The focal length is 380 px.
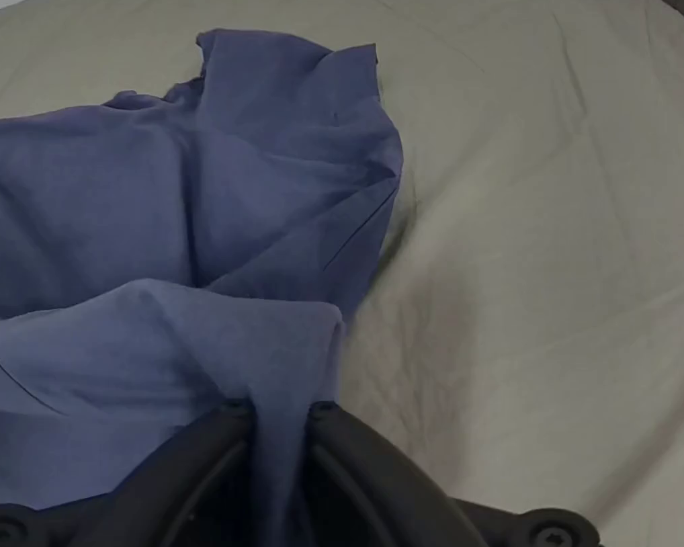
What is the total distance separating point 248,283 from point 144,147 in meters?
0.141

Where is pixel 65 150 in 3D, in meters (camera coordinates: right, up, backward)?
(-0.219, 0.093, -0.238)

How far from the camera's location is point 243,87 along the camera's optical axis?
264 millimetres

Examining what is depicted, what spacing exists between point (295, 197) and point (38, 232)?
0.181m

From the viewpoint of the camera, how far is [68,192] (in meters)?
0.221

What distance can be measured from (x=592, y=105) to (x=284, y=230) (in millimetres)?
326

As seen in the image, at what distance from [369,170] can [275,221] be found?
74mm

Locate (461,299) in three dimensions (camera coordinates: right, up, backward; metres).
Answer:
(0.071, -0.016, -0.222)

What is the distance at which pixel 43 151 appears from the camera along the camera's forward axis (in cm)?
23.7

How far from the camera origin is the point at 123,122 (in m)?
0.247

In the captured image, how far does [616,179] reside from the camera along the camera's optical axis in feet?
0.864

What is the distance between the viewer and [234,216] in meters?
0.223

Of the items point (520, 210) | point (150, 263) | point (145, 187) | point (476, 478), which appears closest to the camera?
point (476, 478)

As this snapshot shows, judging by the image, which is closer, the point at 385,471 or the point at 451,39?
the point at 385,471

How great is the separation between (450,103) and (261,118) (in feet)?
0.524

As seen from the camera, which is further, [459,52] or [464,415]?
[459,52]

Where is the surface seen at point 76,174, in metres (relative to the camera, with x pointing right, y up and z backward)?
(-0.195, 0.069, -0.228)

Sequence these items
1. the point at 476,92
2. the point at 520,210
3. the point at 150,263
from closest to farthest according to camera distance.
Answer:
the point at 150,263
the point at 520,210
the point at 476,92

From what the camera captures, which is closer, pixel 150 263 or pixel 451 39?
pixel 150 263

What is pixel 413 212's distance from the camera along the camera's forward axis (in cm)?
24.7

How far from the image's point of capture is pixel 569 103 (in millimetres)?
302

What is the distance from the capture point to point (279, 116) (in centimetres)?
26.3

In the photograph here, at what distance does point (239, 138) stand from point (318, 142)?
0.057m
